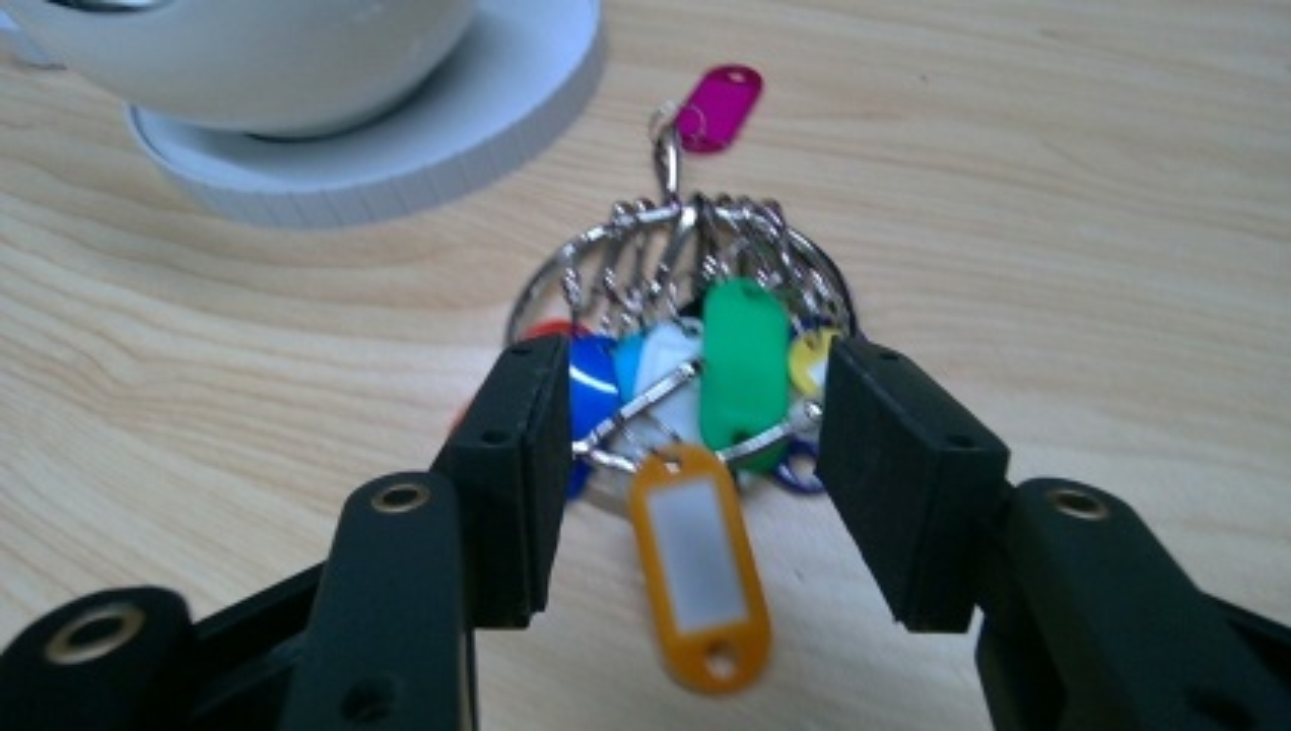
[request] Can I get the width of the orange tag located at (683, 501)? (in inches) Digits only.
[reply] 0.8
[request] Of the green clip and the orange tag located at (683, 501), which has the smaller depth?
[reply] orange tag
[request] Planning a pinch grasp: is the green clip narrower than the 2 inches finger gap? True or false?
[reply] true
[request] Longest visible extent of the orange tag located at (683, 501)? (in inches) Digits only.
[reply] 1.9
[request] The green clip located at (747, 318) is how far from the pink tag located at (714, 111)? (in inches) Digits only.
[reply] 3.8
[request] Looking at this photo, what's the depth of the pink tag located at (714, 111)? (in inches) Digits only.
[reply] 8.6
